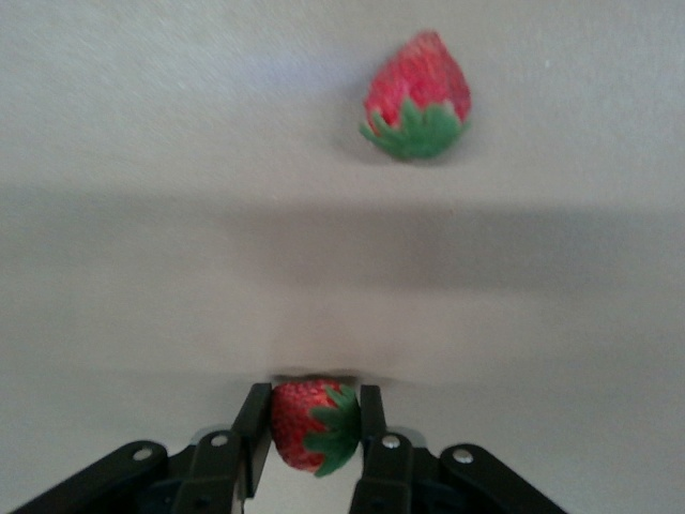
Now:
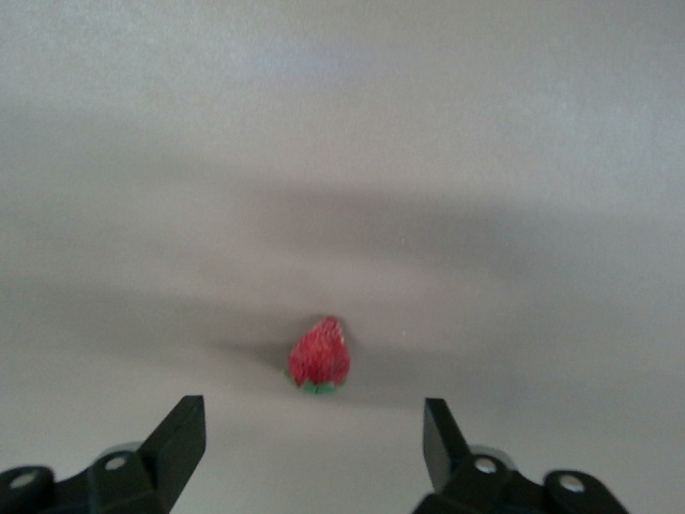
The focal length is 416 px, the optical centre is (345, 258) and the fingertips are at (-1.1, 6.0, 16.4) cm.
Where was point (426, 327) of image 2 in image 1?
[583, 46]
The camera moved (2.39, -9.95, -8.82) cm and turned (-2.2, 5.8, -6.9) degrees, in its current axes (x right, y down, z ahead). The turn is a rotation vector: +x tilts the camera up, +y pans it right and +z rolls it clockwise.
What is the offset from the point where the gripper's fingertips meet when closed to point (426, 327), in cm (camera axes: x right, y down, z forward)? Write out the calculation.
In image 1: (583, 46)
Lens distortion: small
Corrected for the turn = (583, 46) rotated by (2.2, -5.8, 6.9) degrees = (557, 64)
Shift in y = 64 - 327 = -263 px
Pixels from centre = 64 - 258 = -194 px
Depth = (focal length · move down - pixels from centre · move ahead) / shift = (416 · (-9.95) - (-194) · (-8.82)) / (-263) = (-4139.2 - 1711.08) / (-263) = -5850.28 / (-263) = 22.2 cm
Right of the camera = (x - centre x) · depth / focal length = (426 - 345) · 22.2 / 416 = 4.3 cm
Down from the camera = (y - centre y) · depth / focal length = (327 - 258) · 22.2 / 416 = 3.7 cm
Offset = (right, down, depth) - fingertips = (4.3, 3.7, 22.2) - (-1.1, 6.0, 16.4) = (5.4, -2.3, 5.8) cm
Between the fingers? no
